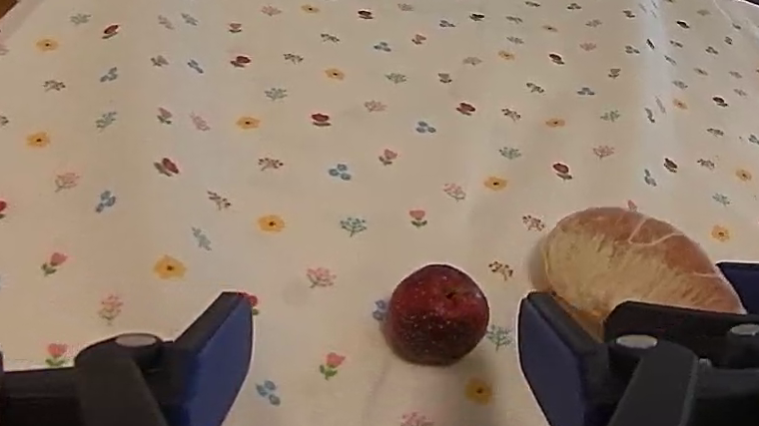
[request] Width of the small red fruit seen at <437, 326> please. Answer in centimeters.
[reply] 2.8 cm wide.
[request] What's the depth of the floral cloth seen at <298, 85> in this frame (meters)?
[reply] Looks like 0.277 m.
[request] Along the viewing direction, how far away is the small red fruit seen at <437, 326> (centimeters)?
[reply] It's about 17.9 cm away.
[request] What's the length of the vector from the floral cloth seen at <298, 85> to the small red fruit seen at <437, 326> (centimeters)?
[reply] approx 12.6 cm
